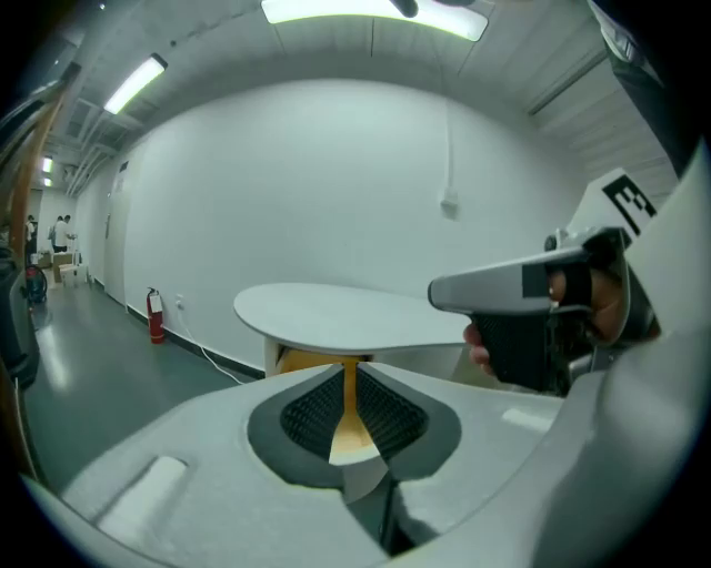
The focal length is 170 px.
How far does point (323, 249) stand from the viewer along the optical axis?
874 mm

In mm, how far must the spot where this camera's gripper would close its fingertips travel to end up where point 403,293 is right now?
823

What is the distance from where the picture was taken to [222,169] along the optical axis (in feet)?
2.735

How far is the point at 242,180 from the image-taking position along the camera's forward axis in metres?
0.844

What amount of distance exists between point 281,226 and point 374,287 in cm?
61.9

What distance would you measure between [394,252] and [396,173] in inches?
17.41

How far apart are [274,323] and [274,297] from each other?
189 millimetres

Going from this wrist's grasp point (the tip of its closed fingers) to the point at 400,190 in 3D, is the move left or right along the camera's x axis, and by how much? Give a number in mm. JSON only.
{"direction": "right", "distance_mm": 244}

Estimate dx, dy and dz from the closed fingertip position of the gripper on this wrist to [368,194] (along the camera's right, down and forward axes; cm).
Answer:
(6.9, -51.7, 72.2)

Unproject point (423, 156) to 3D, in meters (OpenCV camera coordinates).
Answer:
(0.402, -0.717, 0.790)

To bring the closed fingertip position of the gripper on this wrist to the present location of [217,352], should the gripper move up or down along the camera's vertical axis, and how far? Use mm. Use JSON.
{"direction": "down", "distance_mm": 498}

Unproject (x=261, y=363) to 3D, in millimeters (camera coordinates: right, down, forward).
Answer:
(-636, 569, 1005)

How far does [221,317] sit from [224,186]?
0.886 meters

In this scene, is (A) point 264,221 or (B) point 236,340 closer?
(A) point 264,221

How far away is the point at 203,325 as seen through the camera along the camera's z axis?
3.235 ft

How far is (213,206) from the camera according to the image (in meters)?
0.867

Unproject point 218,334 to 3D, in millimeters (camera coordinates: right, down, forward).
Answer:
(-981, 387, 990)

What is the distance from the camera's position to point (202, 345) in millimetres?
1023

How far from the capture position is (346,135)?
793 mm

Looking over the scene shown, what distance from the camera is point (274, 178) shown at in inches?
33.02

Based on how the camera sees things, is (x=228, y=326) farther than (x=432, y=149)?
Yes

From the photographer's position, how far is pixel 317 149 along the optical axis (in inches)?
31.87

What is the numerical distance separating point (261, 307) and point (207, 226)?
0.995m

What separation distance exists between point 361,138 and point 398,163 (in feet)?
0.871
